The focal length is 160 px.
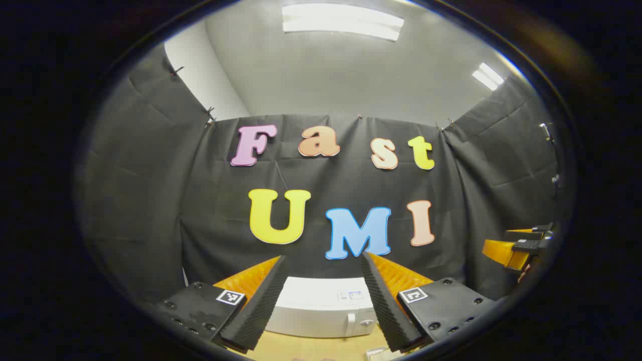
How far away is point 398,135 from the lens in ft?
3.296

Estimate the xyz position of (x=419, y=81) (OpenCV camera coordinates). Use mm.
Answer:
(1376, -1620, 1471)

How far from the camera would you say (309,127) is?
101.0 centimetres

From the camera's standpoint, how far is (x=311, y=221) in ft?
2.651

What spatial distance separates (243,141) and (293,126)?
369 millimetres

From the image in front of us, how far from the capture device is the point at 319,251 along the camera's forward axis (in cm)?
75.3

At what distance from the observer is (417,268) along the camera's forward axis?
690mm

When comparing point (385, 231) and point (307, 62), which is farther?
point (307, 62)

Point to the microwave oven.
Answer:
(321,308)

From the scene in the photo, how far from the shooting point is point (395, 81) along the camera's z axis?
5.354ft

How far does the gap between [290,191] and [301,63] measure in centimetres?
200.1

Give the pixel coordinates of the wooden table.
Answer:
(311, 348)

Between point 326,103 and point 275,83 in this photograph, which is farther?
point 326,103

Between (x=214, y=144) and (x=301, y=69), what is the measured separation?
169.2cm

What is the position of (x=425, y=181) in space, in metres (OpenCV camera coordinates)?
(0.684, -0.013, 0.886)

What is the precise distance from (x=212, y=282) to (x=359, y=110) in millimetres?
2942

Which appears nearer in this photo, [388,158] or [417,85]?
[388,158]

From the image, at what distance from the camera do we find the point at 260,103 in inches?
89.26

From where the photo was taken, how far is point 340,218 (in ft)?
2.670
